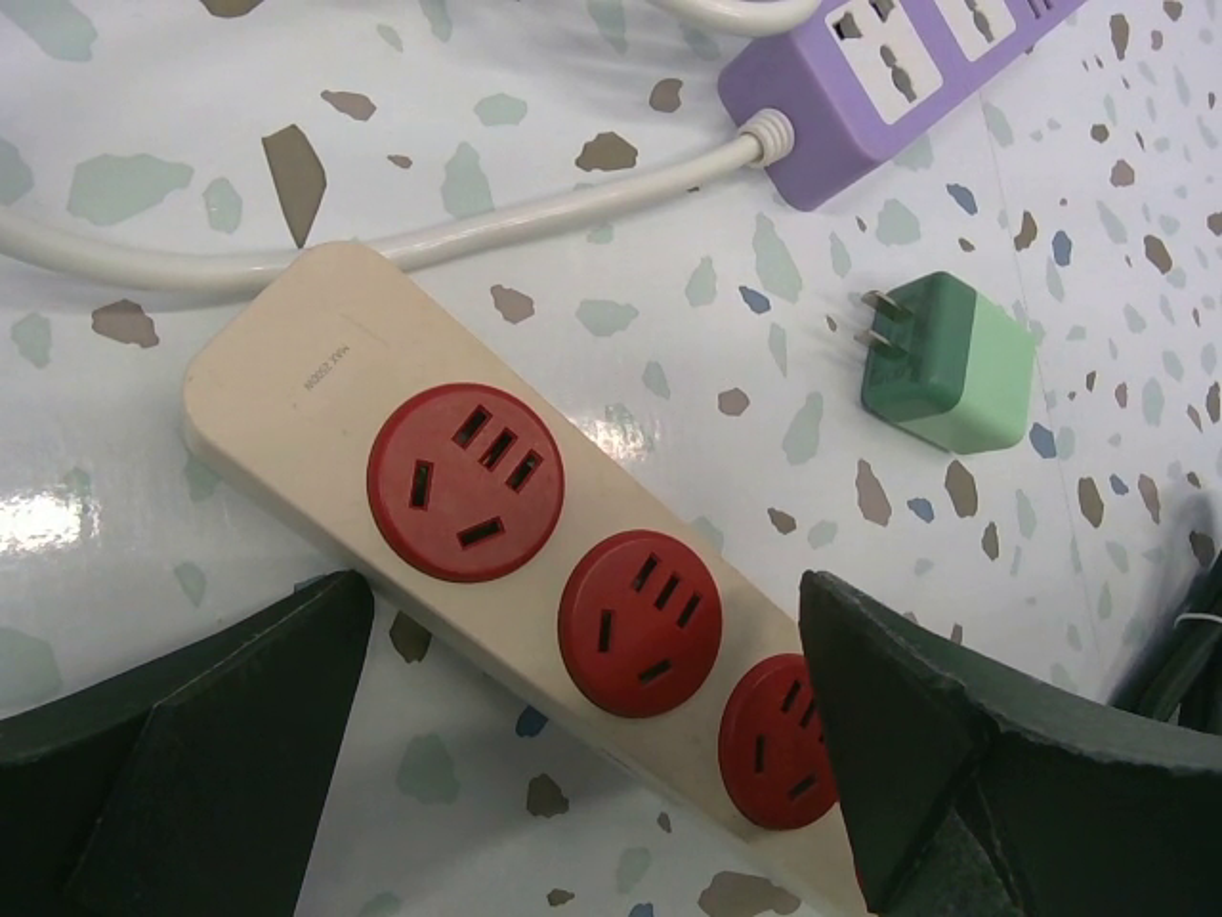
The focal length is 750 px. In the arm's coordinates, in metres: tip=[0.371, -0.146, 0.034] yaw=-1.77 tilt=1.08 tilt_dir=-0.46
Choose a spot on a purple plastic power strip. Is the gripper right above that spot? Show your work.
Purple plastic power strip: pixel (898, 77)
Spot straight below the gripper: (582, 587)
Gap right in the picture ≈ 0.092 m
Gap up in the picture ≈ 0.141 m
Picture right, in the arm's axes = (cos(yaw), sin(yaw)) = (cos(-1.77), sin(-1.77)) = (-0.198, -0.980)
Picture up, in the arm's axes = (-sin(yaw), cos(yaw)) = (0.980, -0.198)
Move = gap right × picture right + gap up × picture up = 0.092 × (-0.198, -0.980) + 0.141 × (0.980, -0.198) = (0.120, -0.118) m
New position = tip + move = (0.371, -0.146) + (0.120, -0.118) = (0.491, -0.264) m
Length of the move = √(0.120² + (-0.118)²) = 0.168 m
Lined up (within 0.02 m)? 0.168 ≥ 0.02, so no
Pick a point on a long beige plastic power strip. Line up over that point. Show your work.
Long beige plastic power strip: pixel (287, 373)
Spot straight below the gripper: (582, 587)
Gap right in the picture ≈ -0.057 m
Gap up in the picture ≈ 0.034 m
Picture right, in the arm's axes = (cos(yaw), sin(yaw)) = (cos(-1.77), sin(-1.77)) = (-0.198, -0.980)
Picture up, in the arm's axes = (-sin(yaw), cos(yaw)) = (0.980, -0.198)
Move = gap right × picture right + gap up × picture up = -0.057 × (-0.198, -0.980) + 0.034 × (0.980, -0.198) = (0.045, 0.049) m
New position = tip + move = (0.371, -0.146) + (0.045, 0.049) = (0.416, -0.097) m
Length of the move = √(0.045² + 0.049²) = 0.067 m
Already lined up (within 0.02 m)? 0.067 ≥ 0.02, so no
